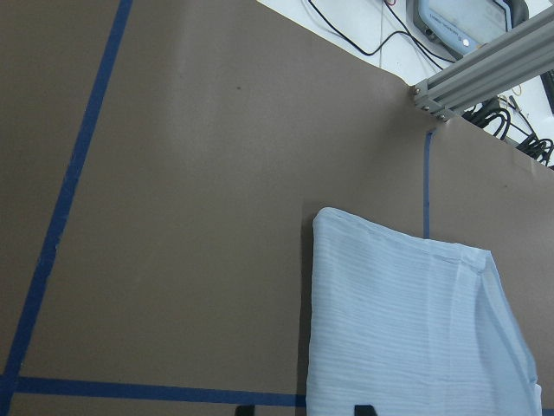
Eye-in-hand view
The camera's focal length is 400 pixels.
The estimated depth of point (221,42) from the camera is 40.8 centimeters.
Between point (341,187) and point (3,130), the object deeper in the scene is point (341,187).
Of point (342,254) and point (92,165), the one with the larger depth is point (342,254).
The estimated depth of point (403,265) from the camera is 46.9 centimeters.
